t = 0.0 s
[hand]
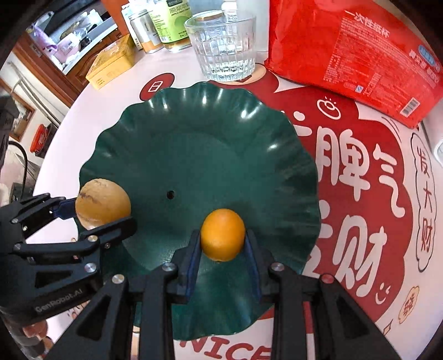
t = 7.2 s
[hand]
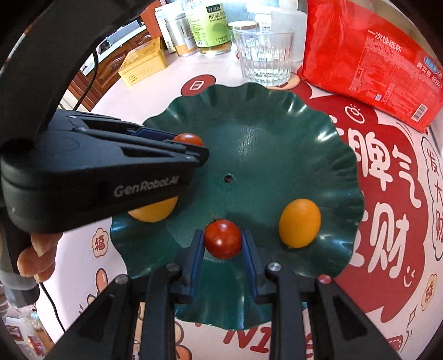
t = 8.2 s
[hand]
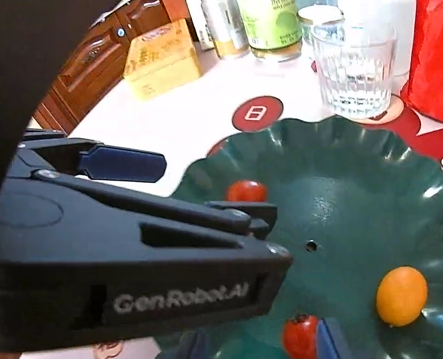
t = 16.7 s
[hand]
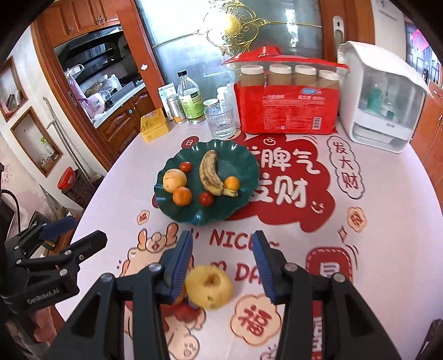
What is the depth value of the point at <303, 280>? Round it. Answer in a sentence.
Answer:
From the lens, the point at <303, 280> is about 7 cm away.
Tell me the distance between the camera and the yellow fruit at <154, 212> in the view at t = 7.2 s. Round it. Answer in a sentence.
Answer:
The yellow fruit at <154, 212> in the view at t = 7.2 s lies at roughly 12 cm from the camera.
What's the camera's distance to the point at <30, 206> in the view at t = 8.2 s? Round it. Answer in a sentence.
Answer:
The range from the camera to the point at <30, 206> in the view at t = 8.2 s is 5 cm.
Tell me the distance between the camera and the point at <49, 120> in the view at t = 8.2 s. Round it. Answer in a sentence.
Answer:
The point at <49, 120> in the view at t = 8.2 s appears at a camera distance of 104 cm.
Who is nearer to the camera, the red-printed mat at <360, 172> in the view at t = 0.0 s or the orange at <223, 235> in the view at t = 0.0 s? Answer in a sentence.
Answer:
Of the red-printed mat at <360, 172> in the view at t = 0.0 s and the orange at <223, 235> in the view at t = 0.0 s, the camera is closer to the orange.
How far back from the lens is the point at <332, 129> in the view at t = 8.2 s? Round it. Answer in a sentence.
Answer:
Seen from the camera, the point at <332, 129> in the view at t = 8.2 s lies at a depth of 25 cm.
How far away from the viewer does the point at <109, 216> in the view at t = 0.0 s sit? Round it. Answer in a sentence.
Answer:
From where the picture was taken, the point at <109, 216> in the view at t = 0.0 s is about 11 cm away.
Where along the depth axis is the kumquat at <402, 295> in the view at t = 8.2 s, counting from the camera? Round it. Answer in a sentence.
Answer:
The kumquat at <402, 295> in the view at t = 8.2 s lies at roughly 14 cm from the camera.
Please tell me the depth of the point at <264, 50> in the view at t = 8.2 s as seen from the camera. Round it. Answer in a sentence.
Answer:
The point at <264, 50> in the view at t = 8.2 s is at a depth of 39 cm.
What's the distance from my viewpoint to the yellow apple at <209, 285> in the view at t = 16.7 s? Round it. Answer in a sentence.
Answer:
From where the picture was taken, the yellow apple at <209, 285> in the view at t = 16.7 s is about 21 cm away.
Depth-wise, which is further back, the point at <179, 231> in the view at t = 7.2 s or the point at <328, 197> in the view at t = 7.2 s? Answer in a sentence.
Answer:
As for the point at <179, 231> in the view at t = 7.2 s and the point at <328, 197> in the view at t = 7.2 s, the farther away is the point at <179, 231> in the view at t = 7.2 s.
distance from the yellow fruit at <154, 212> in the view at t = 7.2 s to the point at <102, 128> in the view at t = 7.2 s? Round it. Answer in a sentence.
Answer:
From the yellow fruit at <154, 212> in the view at t = 7.2 s to the point at <102, 128> in the view at t = 7.2 s it is 8 cm.
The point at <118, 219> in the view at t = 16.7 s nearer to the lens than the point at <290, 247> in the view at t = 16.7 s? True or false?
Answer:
False
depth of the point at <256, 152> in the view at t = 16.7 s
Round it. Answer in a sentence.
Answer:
The point at <256, 152> in the view at t = 16.7 s is at a depth of 42 cm.
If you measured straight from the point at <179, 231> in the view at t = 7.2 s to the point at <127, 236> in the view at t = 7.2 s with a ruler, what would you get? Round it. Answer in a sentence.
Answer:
The point at <127, 236> in the view at t = 7.2 s lies at a distance from the point at <179, 231> in the view at t = 7.2 s of about 5 cm.
